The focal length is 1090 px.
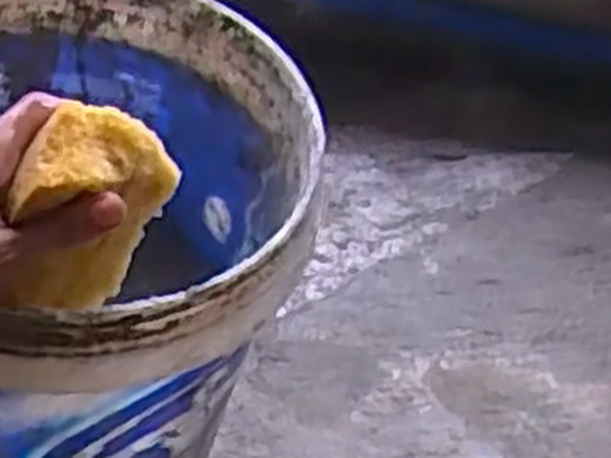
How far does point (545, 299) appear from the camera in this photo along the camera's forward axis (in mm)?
1063

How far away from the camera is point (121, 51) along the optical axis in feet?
2.37

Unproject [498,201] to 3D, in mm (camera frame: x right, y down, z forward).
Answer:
(180, -27, 1139)

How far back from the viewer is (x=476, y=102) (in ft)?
4.29

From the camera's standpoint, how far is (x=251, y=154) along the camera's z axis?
71.7 cm

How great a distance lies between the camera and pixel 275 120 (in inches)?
26.46

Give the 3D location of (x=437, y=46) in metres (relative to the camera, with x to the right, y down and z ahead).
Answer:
(0.139, -0.204, 1.282)

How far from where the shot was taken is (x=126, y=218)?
0.50 meters

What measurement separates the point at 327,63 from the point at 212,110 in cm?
56.5

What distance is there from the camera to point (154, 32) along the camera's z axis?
0.71 meters

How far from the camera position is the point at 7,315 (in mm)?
485

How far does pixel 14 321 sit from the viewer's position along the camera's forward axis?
488mm

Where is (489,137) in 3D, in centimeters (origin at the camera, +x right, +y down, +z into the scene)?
(20.0, -10.4, 131.7)
